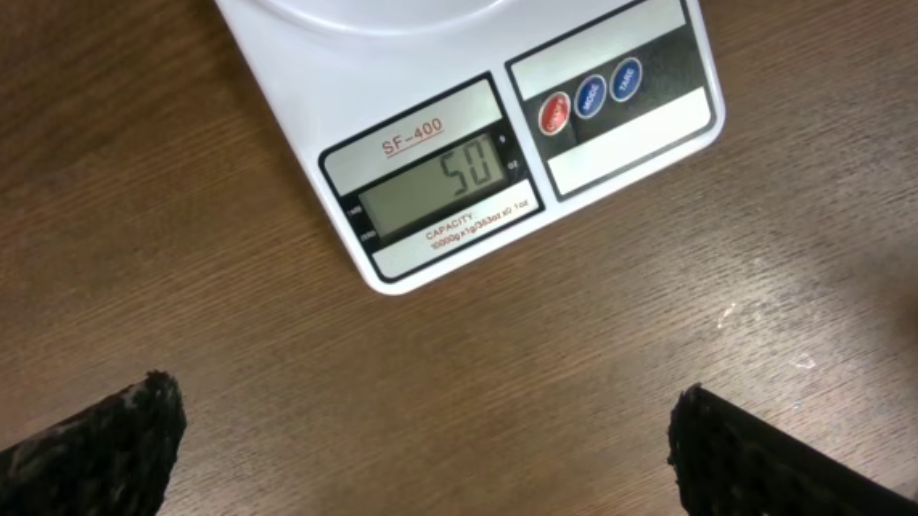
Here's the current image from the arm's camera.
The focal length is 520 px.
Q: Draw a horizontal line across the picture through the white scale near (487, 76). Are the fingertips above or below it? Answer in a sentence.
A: The fingertips appear below the white scale near (487, 76) in the picture.
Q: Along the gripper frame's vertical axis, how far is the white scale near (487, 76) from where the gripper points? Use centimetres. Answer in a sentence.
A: Shift 4.0 cm up.
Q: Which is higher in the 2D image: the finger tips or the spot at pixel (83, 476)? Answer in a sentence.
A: The finger tips are higher in the 2D image.
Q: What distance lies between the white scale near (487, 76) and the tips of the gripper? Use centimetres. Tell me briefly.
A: 12.3 cm away.
